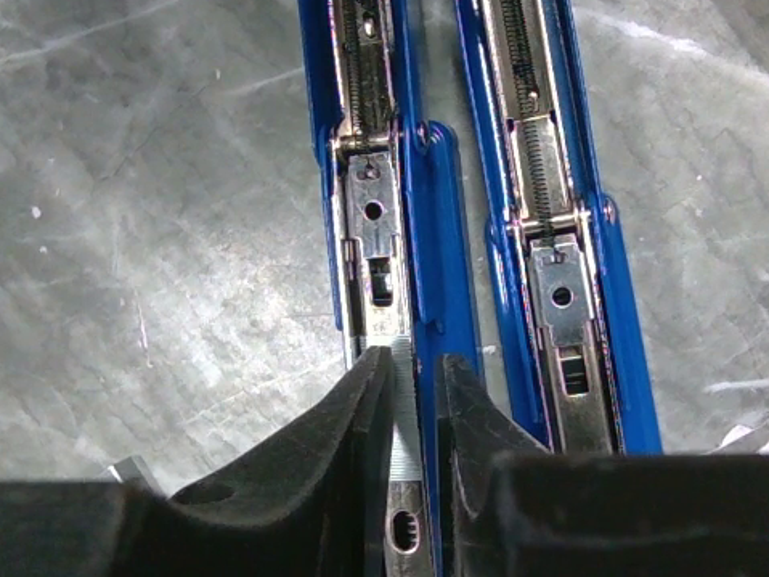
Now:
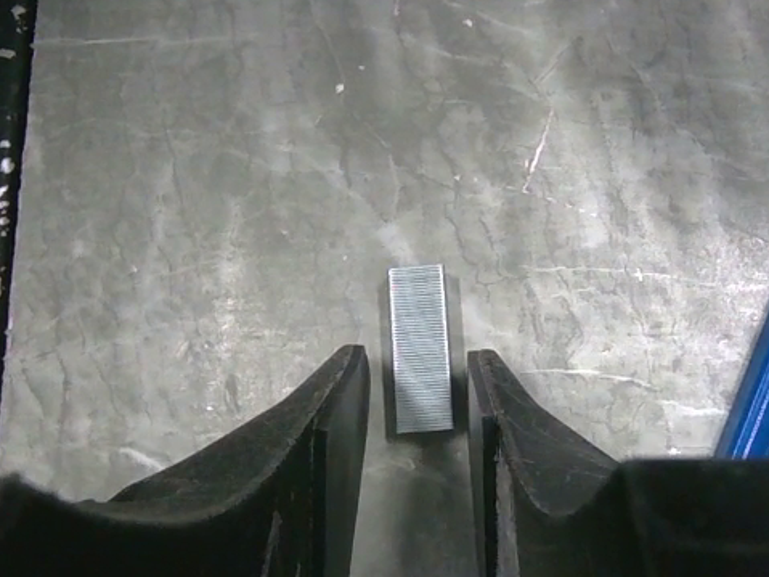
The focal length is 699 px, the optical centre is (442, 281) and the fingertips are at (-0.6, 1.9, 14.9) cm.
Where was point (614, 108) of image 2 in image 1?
[175, 264]
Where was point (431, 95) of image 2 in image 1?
[50, 324]
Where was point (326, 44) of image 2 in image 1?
out of view
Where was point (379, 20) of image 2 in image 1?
out of view
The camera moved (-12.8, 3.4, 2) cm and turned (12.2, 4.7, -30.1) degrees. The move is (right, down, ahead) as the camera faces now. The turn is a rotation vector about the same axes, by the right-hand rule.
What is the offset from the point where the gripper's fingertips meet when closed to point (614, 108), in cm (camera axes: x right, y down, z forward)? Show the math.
In image 1: (175, 264)
Lens distortion: small
Corrected for the turn = (175, 264) rotated by (-12.2, -4.7, 30.1) degrees = (118, 257)
Shift in x = 118 - 614 = -496 px
Pixels from centre = 118 - 442 = -324 px
Depth = (focal length × move right - pixels from centre × move ahead) / shift = (699 × (-12.8) - (-324) × 2) / (-496) = (-8947.2 - (-648)) / (-496) = -8299.2 / (-496) = 16.7 cm
Right of the camera = (x - centre x) × depth / focal length = (614 - 442) × 16.7 / 699 = 4.1 cm
Down from the camera = (y - centre y) × depth / focal length = (108 - 281) × 16.7 / 699 = -4.1 cm
Offset = (right, down, depth) - fingertips = (4.1, -4.1, 16.7) - (-0.6, 1.9, 14.9) = (4.7, -6.0, 1.8) cm
Between the fingers? no
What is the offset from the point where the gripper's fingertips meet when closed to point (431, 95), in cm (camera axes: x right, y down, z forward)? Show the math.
In image 1: (50, 324)
Lens distortion: small
Corrected for the turn = (50, 324) rotated by (-12.2, -4.7, 30.1) degrees = (-34, 243)
Shift in x = -34 - 431 = -465 px
Pixels from centre = -34 - 442 = -476 px
Depth = (focal length × move right - pixels from centre × move ahead) / shift = (699 × (-12.8) - (-476) × 2) / (-465) = (-8947.2 - (-952)) / (-465) = -7995.2 / (-465) = 17.2 cm
Right of the camera = (x - centre x) × depth / focal length = (431 - 442) × 17.2 / 699 = -0.3 cm
Down from the camera = (y - centre y) × depth / focal length = (95 - 281) × 17.2 / 699 = -4.6 cm
Offset = (right, down, depth) - fingertips = (-0.3, -4.6, 17.2) - (-0.6, 1.9, 14.9) = (0.3, -6.5, 2.3) cm
Between the fingers? no
